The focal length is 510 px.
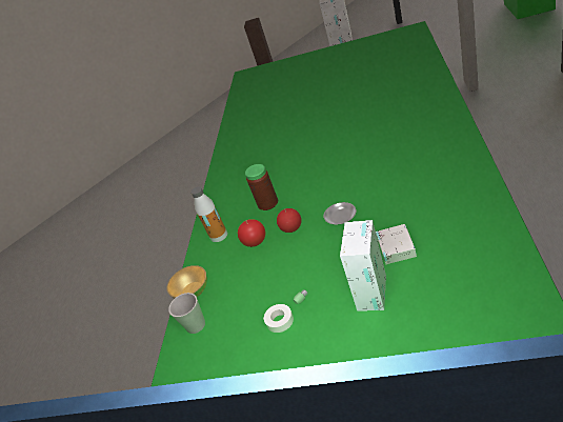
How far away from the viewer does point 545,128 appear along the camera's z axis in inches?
101.00

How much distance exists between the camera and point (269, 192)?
1.408 metres

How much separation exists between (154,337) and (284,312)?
52.05 inches

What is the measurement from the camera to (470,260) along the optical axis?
110.1cm

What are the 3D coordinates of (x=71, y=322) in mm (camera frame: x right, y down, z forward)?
(-1031, 546, 2495)

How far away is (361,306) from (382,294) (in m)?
0.052

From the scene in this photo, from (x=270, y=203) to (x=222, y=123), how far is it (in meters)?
0.630

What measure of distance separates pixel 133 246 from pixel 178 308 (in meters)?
1.753

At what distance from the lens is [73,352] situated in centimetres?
233.7

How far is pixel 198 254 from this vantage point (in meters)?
1.385

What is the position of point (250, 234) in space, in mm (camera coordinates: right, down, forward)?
(-78, 59, 1296)

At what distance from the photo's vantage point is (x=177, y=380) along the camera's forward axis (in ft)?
3.559

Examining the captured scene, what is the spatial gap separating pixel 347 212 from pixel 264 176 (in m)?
0.244

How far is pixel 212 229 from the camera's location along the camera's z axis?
1372 millimetres

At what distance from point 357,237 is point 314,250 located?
0.270m

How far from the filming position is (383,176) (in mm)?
1408

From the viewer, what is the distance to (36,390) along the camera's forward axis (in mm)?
2221

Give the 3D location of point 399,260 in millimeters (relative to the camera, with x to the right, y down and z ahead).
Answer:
(266, 112, 1156)
